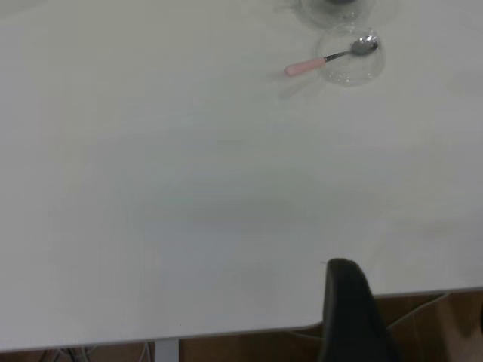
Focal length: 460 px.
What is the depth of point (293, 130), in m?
0.536
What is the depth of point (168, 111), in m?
0.548
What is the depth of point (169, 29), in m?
0.605
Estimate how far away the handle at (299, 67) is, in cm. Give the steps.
Actual span ~ 5.3 cm
Edges: (285, 73), (325, 59)
Span in pixels = sqrt((325 - 285)**2 + (73 - 59)**2) = 42 px
Distance from the camera = focal length * actual span / span in pixels = 460 * 5.3 / 42 = 58.0 cm
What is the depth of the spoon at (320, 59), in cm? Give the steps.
Actual span ~ 12.8 cm
Edges: (284, 72), (377, 41)
Span in pixels = sqrt((377 - 284)**2 + (72 - 41)**2) = 98 px
Distance from the camera = focal length * actual span / span in pixels = 460 * 12.8 / 98 = 60.1 cm
